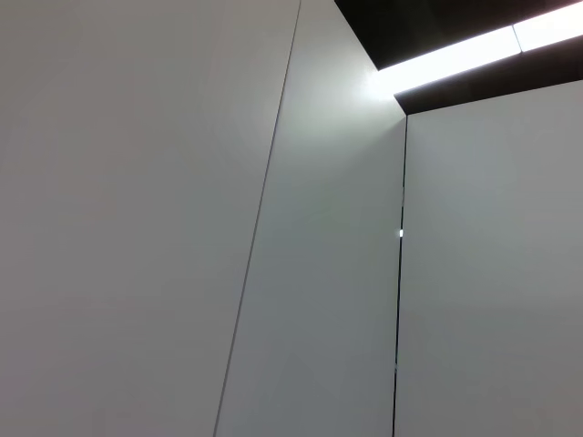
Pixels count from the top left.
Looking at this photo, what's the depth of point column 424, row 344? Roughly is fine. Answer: 97 centimeters.
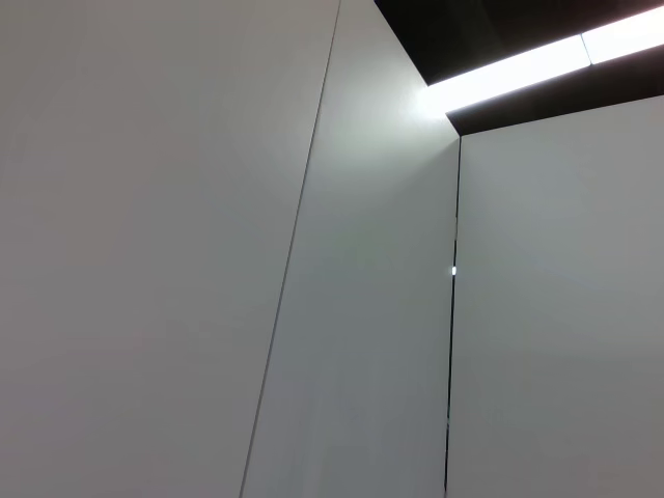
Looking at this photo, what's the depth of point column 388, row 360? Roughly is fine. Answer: 83 centimeters.
